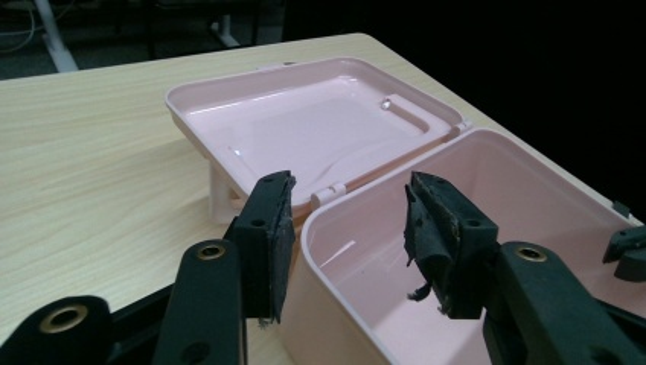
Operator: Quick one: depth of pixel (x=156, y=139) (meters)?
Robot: Around 0.356 meters.
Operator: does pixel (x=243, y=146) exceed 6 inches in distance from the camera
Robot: Yes.
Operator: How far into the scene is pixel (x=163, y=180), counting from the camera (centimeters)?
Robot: Around 32.2 centimeters.
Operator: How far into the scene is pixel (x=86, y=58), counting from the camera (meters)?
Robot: Around 1.415 meters.
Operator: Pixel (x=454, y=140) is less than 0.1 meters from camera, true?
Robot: No.
